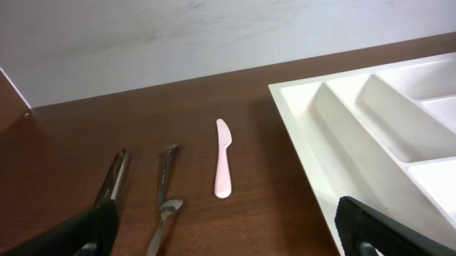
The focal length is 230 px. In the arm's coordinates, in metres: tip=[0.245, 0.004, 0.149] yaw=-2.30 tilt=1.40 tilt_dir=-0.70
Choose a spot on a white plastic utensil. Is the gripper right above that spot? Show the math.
White plastic utensil: at (222, 189)
Going straight down, the gripper lands: below the picture
Error right in the picture ≈ -0.034 m
Error up in the picture ≈ 0.140 m
Picture right, in the arm's axes = (cos(yaw), sin(yaw)) = (cos(-2.30), sin(-2.30)) = (-0.666, -0.746)
Picture up, in the arm's axes = (-sin(yaw), cos(yaw)) = (0.746, -0.666)
Move = error right * picture right + error up * picture up = -0.034 * (-0.666, -0.746) + 0.140 * (0.746, -0.666) = (0.127, -0.068) m
New position = tip + move = (0.245, 0.004) + (0.127, -0.068) = (0.372, -0.064) m
Length of the move = sqrt(0.127^2 + (-0.068)^2) = 0.144 m
Lined up (within 0.02 m)? 0.144 >= 0.02, so no
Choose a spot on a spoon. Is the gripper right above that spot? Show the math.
Spoon: at (172, 205)
Going straight down, the gripper lands: below the picture
Error right in the picture ≈ -0.098 m
Error up in the picture ≈ 0.120 m
Picture right, in the arm's axes = (cos(yaw), sin(yaw)) = (cos(-2.30), sin(-2.30)) = (-0.666, -0.746)
Picture up, in the arm's axes = (-sin(yaw), cos(yaw)) = (0.746, -0.666)
Move = error right * picture right + error up * picture up = -0.098 * (-0.666, -0.746) + 0.120 * (0.746, -0.666) = (0.155, -0.007) m
New position = tip + move = (0.245, 0.004) + (0.155, -0.007) = (0.400, -0.003) m
Length of the move = sqrt(0.155^2 + (-0.007)^2) = 0.155 m
Lined up (within 0.02 m)? 0.155 >= 0.02, so no
